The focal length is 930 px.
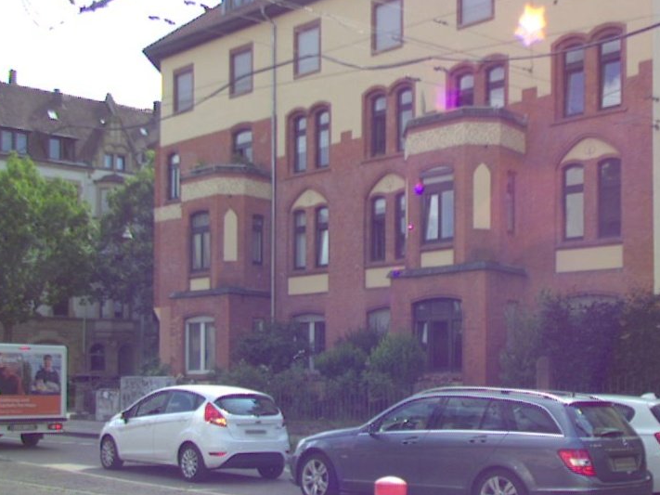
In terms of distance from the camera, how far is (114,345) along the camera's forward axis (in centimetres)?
6591

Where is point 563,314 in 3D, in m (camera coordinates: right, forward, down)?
(4.79, 18.78, 1.33)

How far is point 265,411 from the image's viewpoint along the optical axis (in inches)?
552

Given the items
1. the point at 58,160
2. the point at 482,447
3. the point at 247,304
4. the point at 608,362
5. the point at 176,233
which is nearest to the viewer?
the point at 482,447

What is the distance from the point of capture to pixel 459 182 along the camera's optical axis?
25.7m

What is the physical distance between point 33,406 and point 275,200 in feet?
49.0

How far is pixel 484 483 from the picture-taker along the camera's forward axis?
31.5 ft

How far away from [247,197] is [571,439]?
25026mm

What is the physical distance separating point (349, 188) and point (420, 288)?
20.4 feet

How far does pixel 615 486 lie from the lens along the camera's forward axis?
29.1ft

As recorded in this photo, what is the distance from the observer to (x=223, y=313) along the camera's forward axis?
105 feet

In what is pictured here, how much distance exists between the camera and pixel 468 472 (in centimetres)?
971

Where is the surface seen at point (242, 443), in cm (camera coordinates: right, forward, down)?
(-129, 1358, 283)

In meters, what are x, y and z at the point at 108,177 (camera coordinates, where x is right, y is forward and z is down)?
(-15.77, 67.54, -4.74)

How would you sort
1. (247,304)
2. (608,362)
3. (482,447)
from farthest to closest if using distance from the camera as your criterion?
1. (247,304)
2. (608,362)
3. (482,447)

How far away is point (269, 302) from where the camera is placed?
33.4 m

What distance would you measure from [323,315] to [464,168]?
834 centimetres

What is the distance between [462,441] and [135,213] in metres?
50.3

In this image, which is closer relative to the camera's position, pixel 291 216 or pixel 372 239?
pixel 372 239

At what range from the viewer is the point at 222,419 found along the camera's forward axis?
536 inches

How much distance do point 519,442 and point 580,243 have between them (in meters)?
16.7

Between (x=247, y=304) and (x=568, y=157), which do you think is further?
(x=247, y=304)

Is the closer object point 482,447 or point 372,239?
point 482,447
